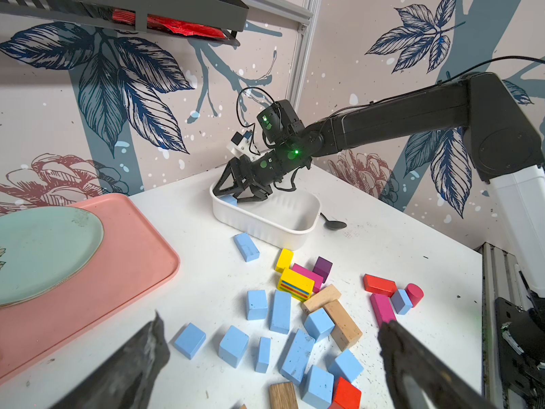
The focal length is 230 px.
Prompt: Of pixel (22,282) and pixel (519,339), which one is farther from the camera?
Response: pixel (519,339)

Prompt: Looking at this photo, what's the depth of pixel (452,244)? In centimetres, please. Round it.
Response: 63

Prompt: I need to know if pixel (262,271) is closer than 20 centimetres to the camera.
Response: No.

